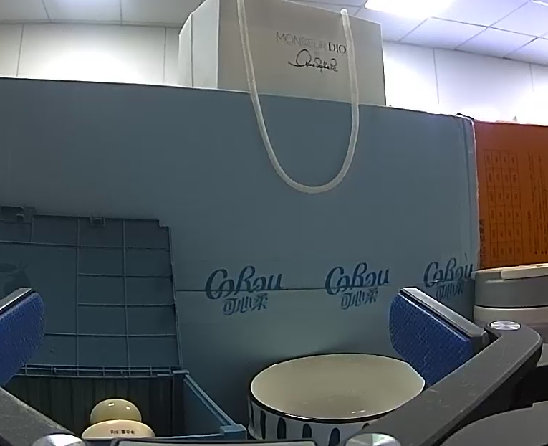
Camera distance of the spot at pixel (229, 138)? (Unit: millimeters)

365 millimeters.

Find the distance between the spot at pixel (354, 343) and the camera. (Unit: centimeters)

38.7 centimeters.

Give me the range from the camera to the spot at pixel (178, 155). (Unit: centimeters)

35.2 centimeters.

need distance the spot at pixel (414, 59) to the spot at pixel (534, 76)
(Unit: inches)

53.9 inches.

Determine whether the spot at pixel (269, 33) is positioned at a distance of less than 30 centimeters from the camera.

No.

